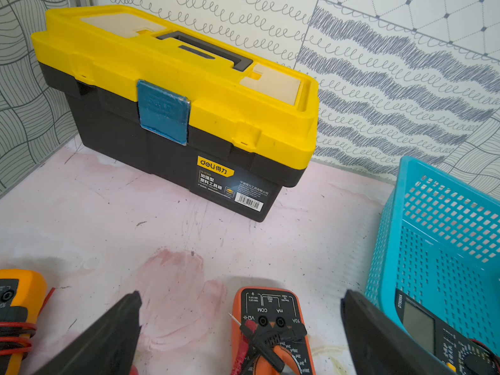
Input: Gripper needs to face the orange multimeter at (264, 305). What's the shift across and up/down (mm)? Roughly is fine.
Output: 24 to the right, 126 down
Input: The toolbox at (205, 115): lateral and vertical shift needed to align the TCP (mm)? Roughly is fine.
Output: 41 to the left, 45 up
Input: So how far away from us is the orange multimeter at (264, 305) in this picture (mm)? Roughly is fine.
Output: 232
Input: how far ahead along the gripper direction is the toolbox at (205, 115)
Give it in mm. Roughly is fine.
Output: 181
